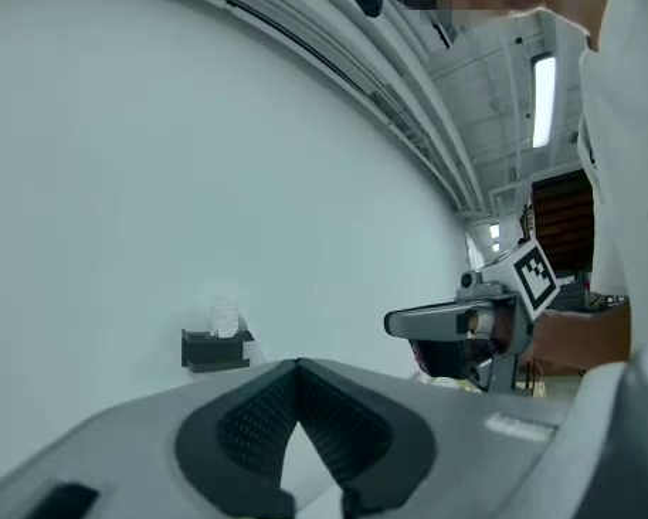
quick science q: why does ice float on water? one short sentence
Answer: Ice floats because it is less dense than liquid water.
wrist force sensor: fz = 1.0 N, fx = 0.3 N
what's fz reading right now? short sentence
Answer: The wrist force sensor reads 1.0 N for fz.
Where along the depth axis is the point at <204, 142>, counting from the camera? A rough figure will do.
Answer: roughly 555 mm
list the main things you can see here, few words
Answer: white wall, dark wall holder, gripper jaws, hand-held device with marker, ceiling pipes, light
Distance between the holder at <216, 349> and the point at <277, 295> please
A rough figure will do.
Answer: roughly 266 mm
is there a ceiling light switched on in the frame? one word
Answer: Yes
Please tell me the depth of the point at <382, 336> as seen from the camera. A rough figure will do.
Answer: roughly 1072 mm
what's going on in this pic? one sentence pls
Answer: A wide-angle gripper view shows a white wall with a small dark holder on it, while a person at the right holds a grey device with a black-and-white square marker.
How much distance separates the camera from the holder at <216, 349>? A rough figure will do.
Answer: roughly 437 mm
